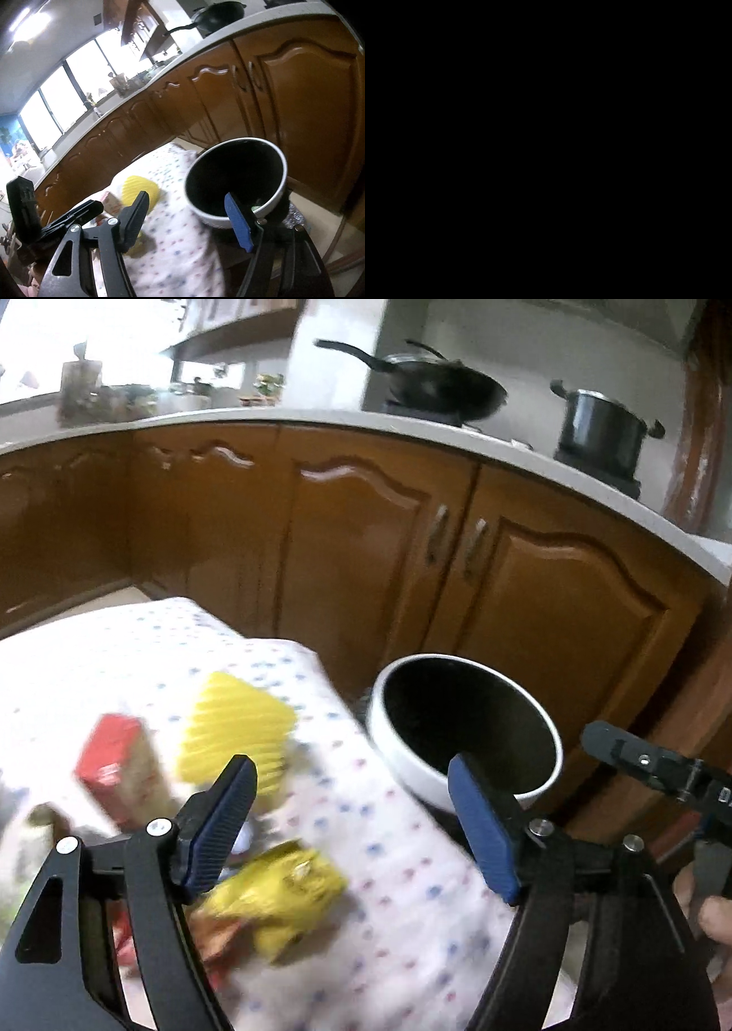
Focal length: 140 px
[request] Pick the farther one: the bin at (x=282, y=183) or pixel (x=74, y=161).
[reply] pixel (x=74, y=161)
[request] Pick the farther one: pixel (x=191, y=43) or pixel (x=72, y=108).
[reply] pixel (x=72, y=108)
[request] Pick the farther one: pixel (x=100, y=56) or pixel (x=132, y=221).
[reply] pixel (x=100, y=56)
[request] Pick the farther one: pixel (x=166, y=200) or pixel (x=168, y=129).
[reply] pixel (x=168, y=129)
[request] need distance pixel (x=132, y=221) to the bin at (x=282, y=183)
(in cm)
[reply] 19.6
